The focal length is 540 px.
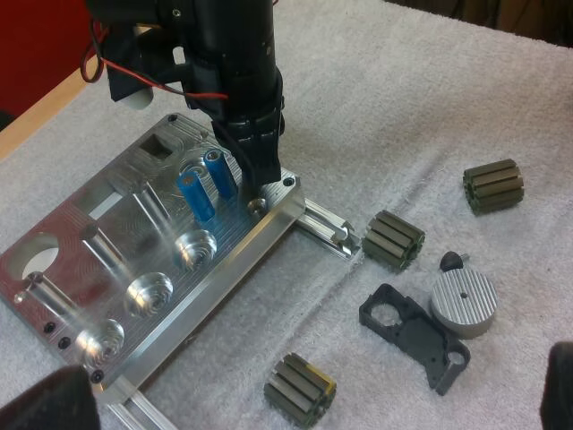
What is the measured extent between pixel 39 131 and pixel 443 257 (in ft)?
1.614

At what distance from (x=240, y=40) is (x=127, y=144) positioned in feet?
1.071

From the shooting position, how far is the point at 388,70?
1.997 feet

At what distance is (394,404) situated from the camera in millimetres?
404

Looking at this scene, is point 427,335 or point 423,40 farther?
point 423,40

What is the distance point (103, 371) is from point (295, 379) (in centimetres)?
14.2

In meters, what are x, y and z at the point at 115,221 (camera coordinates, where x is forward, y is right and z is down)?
(0.480, -0.159, -0.003)

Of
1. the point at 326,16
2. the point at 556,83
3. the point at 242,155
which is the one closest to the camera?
the point at 242,155

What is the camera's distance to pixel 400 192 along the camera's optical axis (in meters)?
0.511

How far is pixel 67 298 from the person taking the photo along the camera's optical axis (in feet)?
1.436

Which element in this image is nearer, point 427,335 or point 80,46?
point 427,335

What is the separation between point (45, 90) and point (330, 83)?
2.106 ft

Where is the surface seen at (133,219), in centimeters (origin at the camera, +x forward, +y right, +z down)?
(47.8, -14.3, -0.5)

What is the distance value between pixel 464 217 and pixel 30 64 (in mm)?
835

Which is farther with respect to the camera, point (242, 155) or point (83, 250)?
point (83, 250)

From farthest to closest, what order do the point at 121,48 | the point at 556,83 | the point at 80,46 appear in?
the point at 80,46, the point at 556,83, the point at 121,48

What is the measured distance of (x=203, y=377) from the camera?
44.2 cm

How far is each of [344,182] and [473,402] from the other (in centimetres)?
23.0

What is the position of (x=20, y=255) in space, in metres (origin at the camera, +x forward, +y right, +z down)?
(0.486, -0.245, 0.027)

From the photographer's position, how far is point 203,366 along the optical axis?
447 mm

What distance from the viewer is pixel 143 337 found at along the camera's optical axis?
16.31 inches

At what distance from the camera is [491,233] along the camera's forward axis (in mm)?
470

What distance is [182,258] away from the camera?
44.7cm
